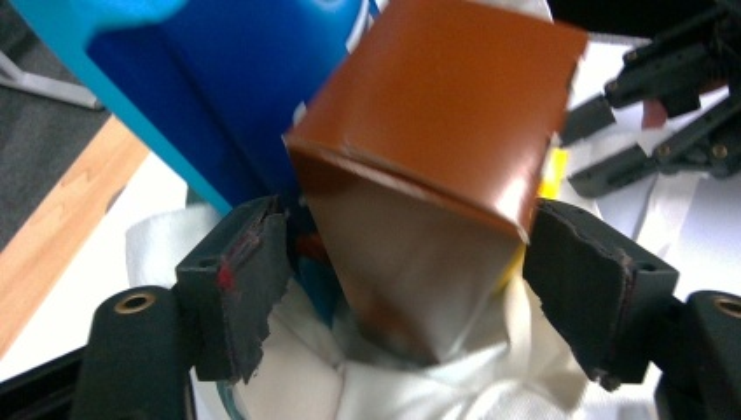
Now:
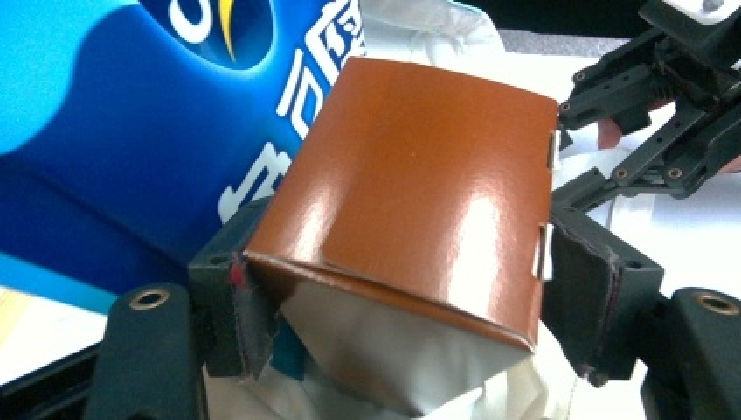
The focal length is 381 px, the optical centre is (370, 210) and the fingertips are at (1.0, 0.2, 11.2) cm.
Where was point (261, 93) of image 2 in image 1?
[336, 25]
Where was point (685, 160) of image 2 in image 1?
[733, 139]
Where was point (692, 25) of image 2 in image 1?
out of view
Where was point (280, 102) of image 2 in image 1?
[348, 36]
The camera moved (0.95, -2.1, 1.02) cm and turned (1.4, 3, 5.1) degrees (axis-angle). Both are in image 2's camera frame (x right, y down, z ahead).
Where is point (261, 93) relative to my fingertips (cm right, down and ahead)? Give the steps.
Match in image 1: (336, 25)
Lens distortion: small
Without the rotation = (336, 25) rotated by (-1.4, -3, -5.1) degrees = (300, 40)
Disparity in y = 40 - 93 = -53 px
Pixels from centre = 40 - 210 = -170 px
Depth = (focal length × move down - pixels from centre × move ahead) / disparity = (381 × (-2.1) - (-170) × 1.02) / (-53) = (-800.1 - (-173.4)) / (-53) = -626.7 / (-53) = 11.8 cm
Right of the camera = (x - centre x) × depth / focal length = (261 - 370) × 11.8 / 381 = -3.4 cm
Down from the camera = (y - centre y) × depth / focal length = (93 - 210) × 11.8 / 381 = -3.6 cm
Offset = (right, down, depth) - fingertips = (-3.4, -3.6, 11.8) - (1.0, 0.2, 11.2) = (-4.4, -3.8, 0.6) cm
Is that point where the fingertips would close? no
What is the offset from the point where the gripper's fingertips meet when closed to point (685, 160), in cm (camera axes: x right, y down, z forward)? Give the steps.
Match in image 1: (733, 139)
Lens distortion: small
Without the rotation = (733, 139) rotated by (-1.4, -3, -5.1) degrees = (688, 122)
Disparity in y = 122 - 160 = -38 px
Pixels from centre = 122 - 210 = -88 px
Depth = (focal length × move down - pixels from centre × move ahead) / disparity = (381 × (-2.1) - (-88) × 1.02) / (-38) = (-800.1 - (-89.76)) / (-38) = -710.34 / (-38) = 18.7 cm
Right of the camera ≈ 15.7 cm
Down from the camera ≈ -2.5 cm
Offset = (right, down, depth) - fingertips = (15.7, -2.5, 18.7) - (1.0, 0.2, 11.2) = (14.7, -2.7, 7.5) cm
Is that point where the fingertips would close? no
